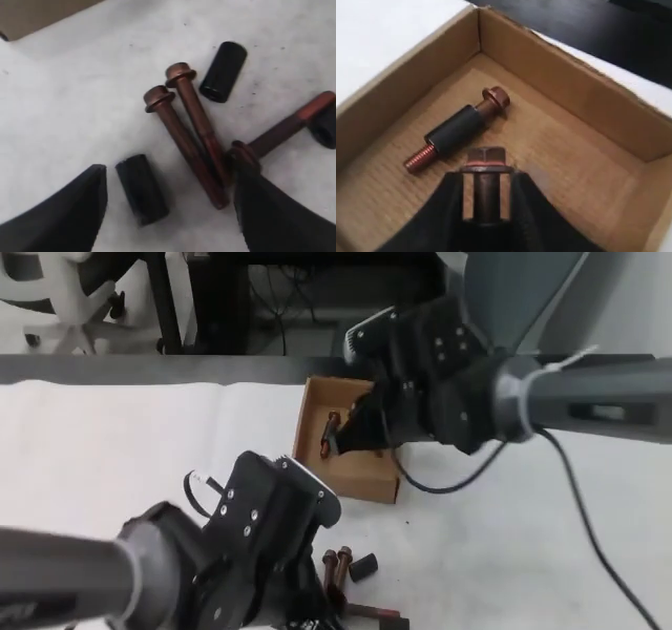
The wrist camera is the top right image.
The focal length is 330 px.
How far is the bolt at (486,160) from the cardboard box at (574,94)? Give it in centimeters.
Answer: The direct distance between the bolt at (486,160) and the cardboard box at (574,94) works out to 11.2 cm.
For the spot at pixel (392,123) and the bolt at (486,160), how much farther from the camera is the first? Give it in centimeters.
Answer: The spot at pixel (392,123) is farther from the camera than the bolt at (486,160) by 9.6 cm.
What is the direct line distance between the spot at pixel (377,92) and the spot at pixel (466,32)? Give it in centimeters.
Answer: Going straight from the spot at pixel (377,92) to the spot at pixel (466,32) covers 7.2 cm.
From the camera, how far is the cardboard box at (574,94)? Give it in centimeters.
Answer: The depth of the cardboard box at (574,94) is 20.9 cm.
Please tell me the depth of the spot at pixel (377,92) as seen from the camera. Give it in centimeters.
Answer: Relative to the camera, the spot at pixel (377,92) sits at a depth of 18.9 cm.
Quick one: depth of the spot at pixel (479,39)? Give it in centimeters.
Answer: Relative to the camera, the spot at pixel (479,39) sits at a depth of 23.8 cm.
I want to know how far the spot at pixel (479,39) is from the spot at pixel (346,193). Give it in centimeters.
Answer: A straight line from the spot at pixel (479,39) to the spot at pixel (346,193) would be 13.4 cm long.
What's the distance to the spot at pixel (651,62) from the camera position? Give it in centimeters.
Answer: As far as I can tell, the spot at pixel (651,62) is 25.5 cm from the camera.
